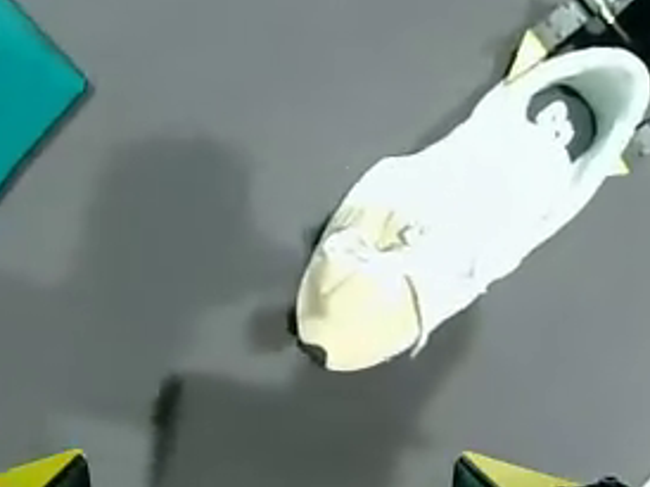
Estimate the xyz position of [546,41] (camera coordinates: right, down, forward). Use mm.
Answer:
(160, -146, 315)

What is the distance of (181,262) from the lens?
1.210 feet

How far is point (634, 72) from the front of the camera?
0.254 meters

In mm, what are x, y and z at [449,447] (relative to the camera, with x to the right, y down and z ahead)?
(104, 165, 380)

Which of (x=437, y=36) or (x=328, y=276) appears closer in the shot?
(x=328, y=276)

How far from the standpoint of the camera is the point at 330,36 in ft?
1.195

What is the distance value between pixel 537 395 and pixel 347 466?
16.9 cm

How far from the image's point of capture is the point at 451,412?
37.8 cm

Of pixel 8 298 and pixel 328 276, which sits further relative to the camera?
pixel 8 298

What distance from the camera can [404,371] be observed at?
376 millimetres

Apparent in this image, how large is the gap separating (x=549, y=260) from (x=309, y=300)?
20.0 cm

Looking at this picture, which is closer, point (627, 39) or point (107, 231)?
point (627, 39)

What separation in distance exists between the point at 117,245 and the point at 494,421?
0.335 m

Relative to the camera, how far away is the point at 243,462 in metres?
0.376

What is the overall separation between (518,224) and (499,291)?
0.318ft

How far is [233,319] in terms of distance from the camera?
371mm

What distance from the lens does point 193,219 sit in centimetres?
36.8

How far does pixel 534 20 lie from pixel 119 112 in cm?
34.6

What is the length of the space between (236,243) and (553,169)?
228 mm

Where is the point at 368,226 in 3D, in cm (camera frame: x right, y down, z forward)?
(2.7, -1.0, 30.7)

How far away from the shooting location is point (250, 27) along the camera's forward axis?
363 mm
